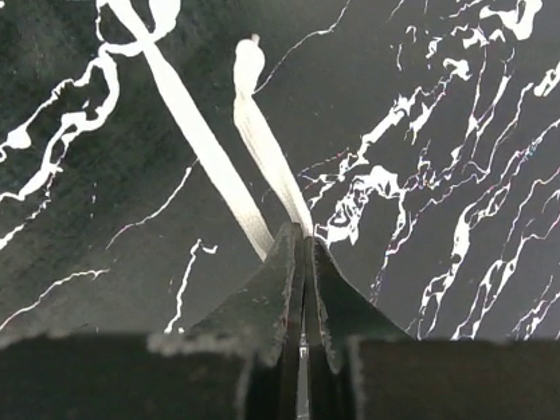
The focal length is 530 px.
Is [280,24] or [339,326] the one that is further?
[280,24]

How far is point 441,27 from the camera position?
26.4 cm

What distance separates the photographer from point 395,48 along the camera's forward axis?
25.2cm

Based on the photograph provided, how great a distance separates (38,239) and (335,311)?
0.141 metres

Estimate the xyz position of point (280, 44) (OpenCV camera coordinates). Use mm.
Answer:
(0, -70, 219)

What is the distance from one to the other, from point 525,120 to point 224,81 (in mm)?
210

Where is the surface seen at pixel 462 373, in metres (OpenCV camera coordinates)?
(0.011, 0.010, 0.033)

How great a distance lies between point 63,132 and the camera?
0.186 m

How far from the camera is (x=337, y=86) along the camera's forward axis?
0.789 ft

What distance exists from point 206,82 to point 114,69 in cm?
3.5

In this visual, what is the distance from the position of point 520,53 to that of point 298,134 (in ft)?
0.536

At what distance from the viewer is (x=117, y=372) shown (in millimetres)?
34

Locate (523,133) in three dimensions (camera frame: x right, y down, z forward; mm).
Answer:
(155, -49, 324)

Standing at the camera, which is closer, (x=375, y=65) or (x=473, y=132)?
(x=375, y=65)

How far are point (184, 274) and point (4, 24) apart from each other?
11.4cm

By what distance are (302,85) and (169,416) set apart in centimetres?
21.0

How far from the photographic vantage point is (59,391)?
3.4 cm

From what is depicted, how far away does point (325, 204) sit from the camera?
25.5 centimetres

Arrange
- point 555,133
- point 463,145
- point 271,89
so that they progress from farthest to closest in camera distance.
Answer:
point 555,133 > point 463,145 > point 271,89

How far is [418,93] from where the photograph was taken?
0.268 m

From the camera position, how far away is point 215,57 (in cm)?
20.6

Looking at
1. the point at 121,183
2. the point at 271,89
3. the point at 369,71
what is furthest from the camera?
the point at 369,71

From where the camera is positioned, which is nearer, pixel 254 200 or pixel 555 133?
pixel 254 200
